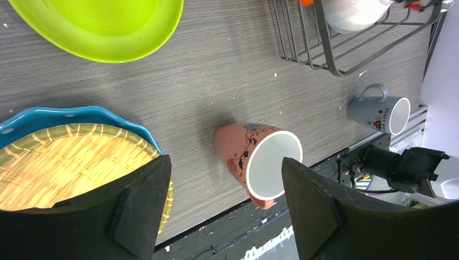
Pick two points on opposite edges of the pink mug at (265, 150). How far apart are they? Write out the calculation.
True size ≈ 7.9 cm
Edge pixels: (233, 177), (289, 132)
Size in the image = √((289 - 233)² + (177 - 132)²) = 72 px
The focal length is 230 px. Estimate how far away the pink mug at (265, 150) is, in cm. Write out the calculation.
Distance from the camera = focal length × true size / size in the image = 230 × 7.9 / 72 = 25.2 cm
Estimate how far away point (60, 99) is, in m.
0.227
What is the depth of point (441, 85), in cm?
63.8
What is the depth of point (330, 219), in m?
0.078
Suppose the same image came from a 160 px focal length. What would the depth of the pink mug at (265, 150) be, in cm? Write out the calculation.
Distance from the camera = focal length × true size / size in the image = 160 × 7.9 / 72 = 17.6 cm
